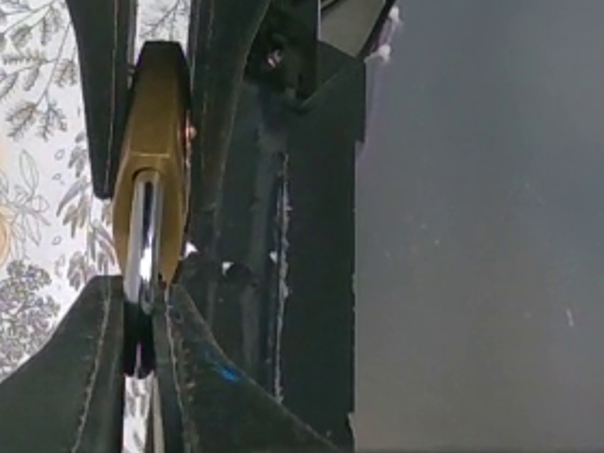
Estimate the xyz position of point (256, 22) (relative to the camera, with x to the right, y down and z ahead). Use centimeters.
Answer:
(-0.8, -3.4, 14.4)

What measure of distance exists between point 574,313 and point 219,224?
31.1cm

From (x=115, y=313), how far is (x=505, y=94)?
0.62 meters

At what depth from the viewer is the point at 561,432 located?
2.029 ft

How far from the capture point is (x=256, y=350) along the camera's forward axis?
476mm

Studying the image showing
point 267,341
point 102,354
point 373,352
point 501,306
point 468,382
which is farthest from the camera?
point 501,306

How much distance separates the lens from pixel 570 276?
2.227ft

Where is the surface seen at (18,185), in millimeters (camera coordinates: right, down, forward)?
(-142, -21, 411)

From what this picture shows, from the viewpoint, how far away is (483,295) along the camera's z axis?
0.61 metres

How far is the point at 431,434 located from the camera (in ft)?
1.78

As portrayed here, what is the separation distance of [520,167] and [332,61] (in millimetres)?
189

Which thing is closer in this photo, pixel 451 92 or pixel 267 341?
pixel 267 341

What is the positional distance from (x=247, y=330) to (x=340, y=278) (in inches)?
3.13

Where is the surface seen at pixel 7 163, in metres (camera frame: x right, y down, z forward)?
(-0.148, -0.032, 0.411)

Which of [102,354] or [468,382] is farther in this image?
[468,382]

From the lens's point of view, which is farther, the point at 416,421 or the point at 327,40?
the point at 327,40

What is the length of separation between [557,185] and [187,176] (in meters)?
0.59

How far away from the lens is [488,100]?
68.4 cm

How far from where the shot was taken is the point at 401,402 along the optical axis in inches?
20.99

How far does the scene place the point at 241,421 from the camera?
8.6 cm

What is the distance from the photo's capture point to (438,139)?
2.073 ft

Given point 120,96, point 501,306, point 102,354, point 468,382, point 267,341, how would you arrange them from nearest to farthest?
1. point 102,354
2. point 120,96
3. point 267,341
4. point 468,382
5. point 501,306

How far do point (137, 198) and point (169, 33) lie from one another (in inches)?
15.13
